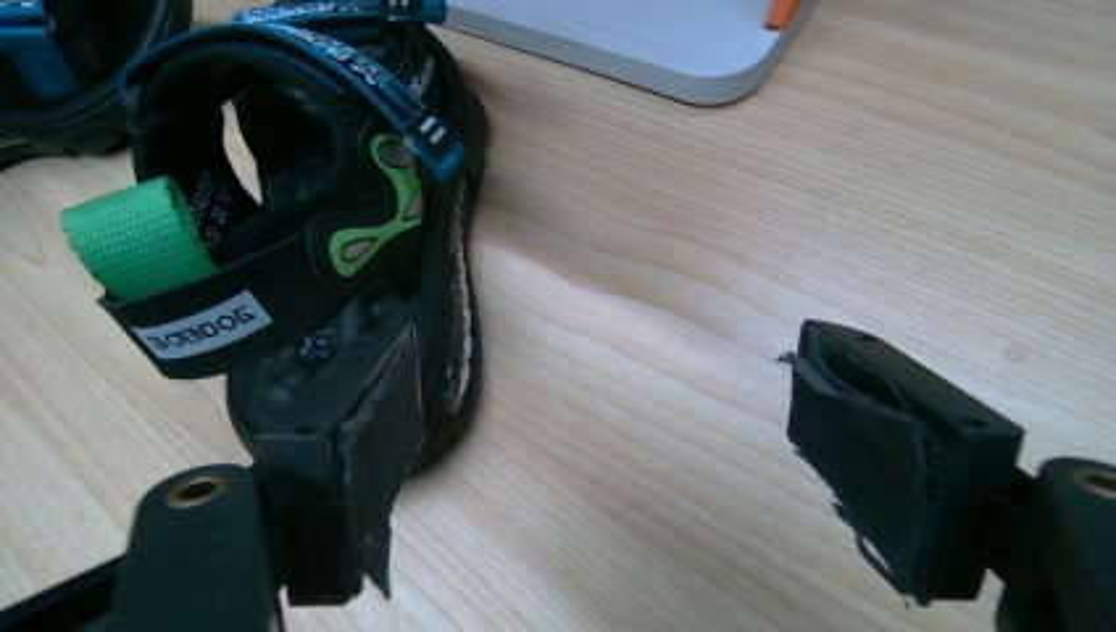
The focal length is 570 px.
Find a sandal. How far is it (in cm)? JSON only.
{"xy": [296, 290], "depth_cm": 11.8}
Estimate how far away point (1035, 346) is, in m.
0.153
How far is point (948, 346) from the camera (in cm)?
15.7
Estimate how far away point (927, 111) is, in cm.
19.1
